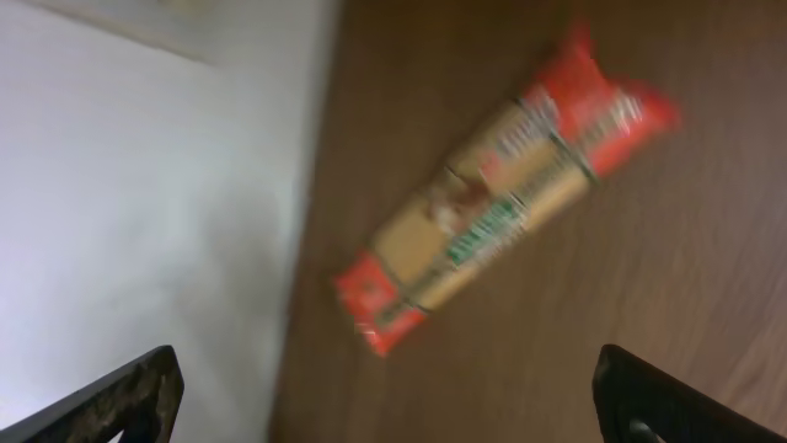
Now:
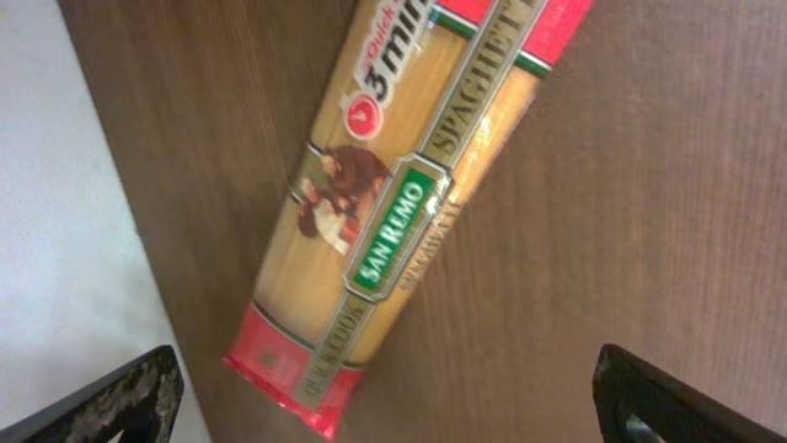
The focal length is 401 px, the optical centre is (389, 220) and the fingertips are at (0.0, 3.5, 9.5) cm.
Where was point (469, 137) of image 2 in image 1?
[541, 195]
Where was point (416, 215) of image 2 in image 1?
[498, 226]
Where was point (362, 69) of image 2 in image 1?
[497, 141]
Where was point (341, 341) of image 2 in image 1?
[420, 290]
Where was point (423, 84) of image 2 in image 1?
[529, 161]
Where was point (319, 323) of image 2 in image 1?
[412, 273]
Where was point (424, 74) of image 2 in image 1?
[533, 157]
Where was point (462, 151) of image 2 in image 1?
[536, 201]
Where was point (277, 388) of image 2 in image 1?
[365, 309]
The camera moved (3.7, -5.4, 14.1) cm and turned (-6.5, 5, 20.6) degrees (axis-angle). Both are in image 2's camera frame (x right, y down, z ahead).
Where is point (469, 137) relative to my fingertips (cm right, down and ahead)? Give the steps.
Match in image 1: (541, 195)
Lens distortion: small
With the camera's turn undone = (541, 195) rotated by (6.5, -5, -20.6) degrees = (479, 105)
Shift in y = 105 - 137 = -32 px
Pixels from centre = 105 - 220 = -115 px
Depth = (focal length * move down - pixels from centre * move ahead) / shift = (401 * (-5.4) - (-115) * 14.1) / (-32) = (-2165.4 - (-1621.5)) / (-32) = -543.9 / (-32) = 17.0 cm
Right of the camera = (x - centre x) * depth / focal length = (469 - 389) * 17.0 / 401 = 3.4 cm
Down from the camera = (y - centre y) * depth / focal length = (137 - 220) * 17.0 / 401 = -3.5 cm
From the fingertips = (right, down, depth) - fingertips = (3.4, -3.5, 17.0) - (0.0, 3.5, 9.5) = (3.4, -7.0, 7.5) cm
Between the fingers? no
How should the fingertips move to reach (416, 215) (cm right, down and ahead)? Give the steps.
Match in image 1: (498, 226)
Lens distortion: small
With the camera's turn undone = (498, 226) rotated by (6.5, -5, -20.6) degrees = (450, 149)
Shift in y = 149 - 215 = -66 px
Pixels from centre = 149 - 220 = -71 px
Depth = (focal length * move down - pixels from centre * move ahead) / shift = (401 * (-5.4) - (-71) * 14.1) / (-66) = (-2165.4 - (-1001.1)) / (-66) = -1164.3 / (-66) = 17.6 cm
Right of the camera = (x - centre x) * depth / focal length = (416 - 389) * 17.6 / 401 = 1.2 cm
Down from the camera = (y - centre y) * depth / focal length = (215 - 220) * 17.6 / 401 = -0.2 cm
From the fingertips = (right, down, depth) - fingertips = (1.2, -0.2, 17.6) - (0.0, 3.5, 9.5) = (1.2, -3.7, 8.1) cm
Between the fingers? no
